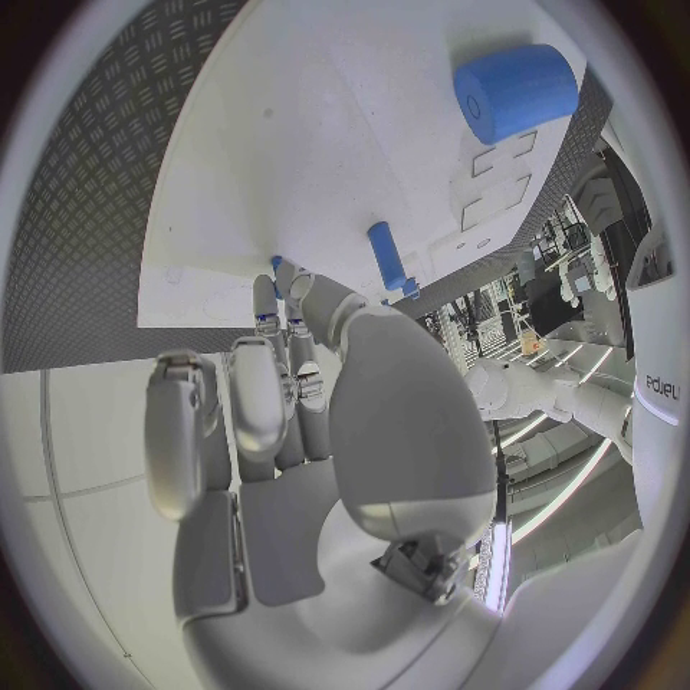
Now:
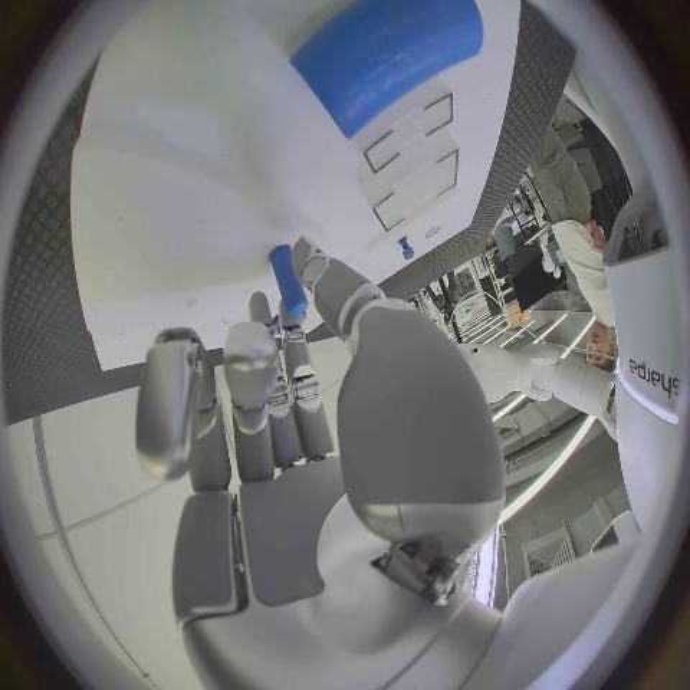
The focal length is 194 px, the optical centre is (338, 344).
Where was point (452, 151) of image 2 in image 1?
[527, 175]
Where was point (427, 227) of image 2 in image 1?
[482, 238]
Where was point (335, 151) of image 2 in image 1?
[451, 149]
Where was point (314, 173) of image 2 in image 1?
[429, 162]
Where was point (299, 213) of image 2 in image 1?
[402, 195]
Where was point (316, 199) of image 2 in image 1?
[420, 186]
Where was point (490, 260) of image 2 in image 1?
[509, 285]
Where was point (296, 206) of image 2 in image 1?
[403, 187]
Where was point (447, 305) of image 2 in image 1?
[471, 322]
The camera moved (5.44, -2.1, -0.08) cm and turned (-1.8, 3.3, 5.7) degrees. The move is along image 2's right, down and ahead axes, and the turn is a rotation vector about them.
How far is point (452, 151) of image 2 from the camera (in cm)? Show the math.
Same point in image 1: (527, 175)
Lens distortion: too large to triangulate
Depth: about 9.3 cm
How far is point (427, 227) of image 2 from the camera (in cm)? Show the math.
Same point in image 1: (482, 238)
Lens distortion: too large to triangulate
Depth: about 20.5 cm
